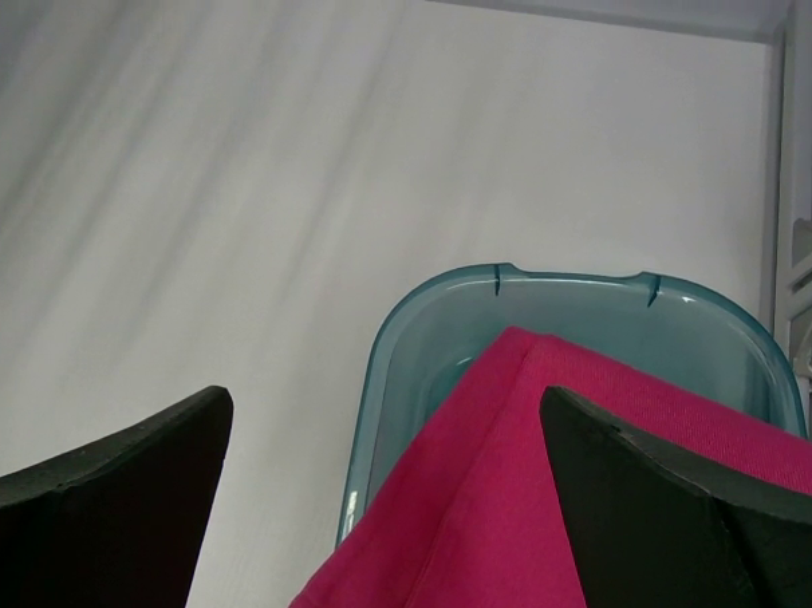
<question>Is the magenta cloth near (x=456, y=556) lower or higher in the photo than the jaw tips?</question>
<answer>lower</answer>
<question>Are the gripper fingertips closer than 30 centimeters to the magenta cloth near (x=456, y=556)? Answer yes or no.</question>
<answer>yes</answer>
